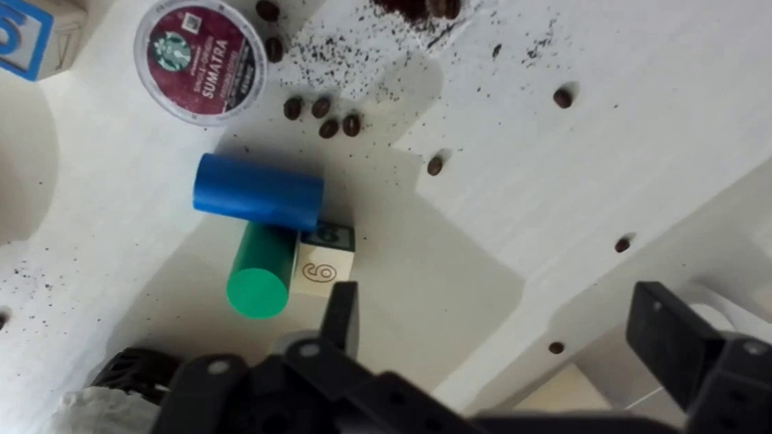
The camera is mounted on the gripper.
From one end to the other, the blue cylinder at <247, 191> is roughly 6 cm.
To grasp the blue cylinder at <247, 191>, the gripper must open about 3 cm.
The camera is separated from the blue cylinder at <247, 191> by 24 cm.
